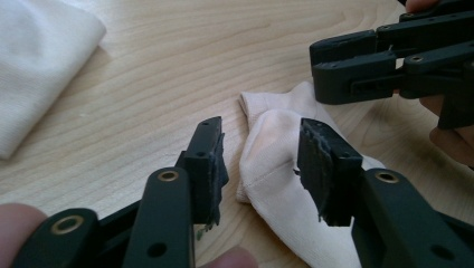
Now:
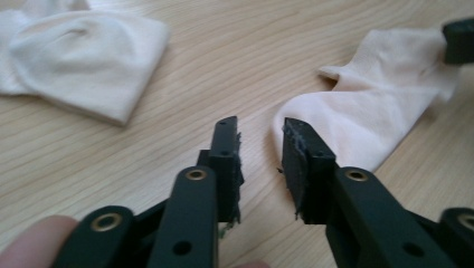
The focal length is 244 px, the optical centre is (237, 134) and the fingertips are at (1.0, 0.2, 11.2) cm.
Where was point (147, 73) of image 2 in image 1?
[57, 83]
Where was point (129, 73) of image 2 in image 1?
[24, 82]
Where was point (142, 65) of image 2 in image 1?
[50, 72]
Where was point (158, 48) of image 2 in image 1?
[81, 49]
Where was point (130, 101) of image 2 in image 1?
[22, 123]
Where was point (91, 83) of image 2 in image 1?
out of view
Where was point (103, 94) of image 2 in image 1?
out of view
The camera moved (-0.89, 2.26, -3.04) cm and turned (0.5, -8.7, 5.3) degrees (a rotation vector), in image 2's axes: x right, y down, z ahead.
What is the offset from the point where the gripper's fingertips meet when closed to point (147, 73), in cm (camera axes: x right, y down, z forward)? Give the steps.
Same point in image 1: (57, 83)
Lens distortion: small
Corrected for the turn = (57, 83) rotated by (-0.5, 8.7, -5.3) degrees = (106, 103)
Shift in x = 106 - 147 = -41 px
Pixels from centre = 106 - 237 = -131 px
Depth = (focal length × move right - pixels from centre × move ahead) / shift = (244 × (-0.89) - (-131) × (-3.04)) / (-41) = (-217.16 - 398.24) / (-41) = -615.4 / (-41) = 15.0 cm
Right of the camera = (x - centre x) × depth / focal length = (147 - 237) × 15.0 / 244 = -5.5 cm
Down from the camera = (y - centre y) × depth / focal length = (73 - 134) × 15.0 / 244 = -3.8 cm
From the fingertips = (right, down, depth) - fingertips = (-5.5, -3.8, 15.0) - (1.0, 0.2, 11.2) = (-6.5, -4.0, 3.8) cm
Between the fingers? no
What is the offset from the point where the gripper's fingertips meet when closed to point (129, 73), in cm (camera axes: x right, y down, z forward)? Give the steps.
Same point in image 1: (24, 82)
Lens distortion: small
Corrected for the turn = (24, 82) rotated by (-0.5, 8.7, -5.3) degrees = (79, 106)
Shift in x = 79 - 129 = -50 px
Pixels from centre = 79 - 237 = -158 px
Depth = (focal length × move right - pixels from centre × move ahead) / shift = (244 × (-0.89) - (-158) × (-3.04)) / (-50) = (-217.16 - 480.32) / (-50) = -697.48 / (-50) = 13.9 cm
Right of the camera = (x - centre x) × depth / focal length = (129 - 237) × 13.9 / 244 = -6.2 cm
Down from the camera = (y - centre y) × depth / focal length = (73 - 134) × 13.9 / 244 = -3.5 cm
From the fingertips = (right, down, depth) - fingertips = (-6.2, -3.5, 13.9) - (1.0, 0.2, 11.2) = (-7.2, -3.7, 2.7) cm
Between the fingers? no
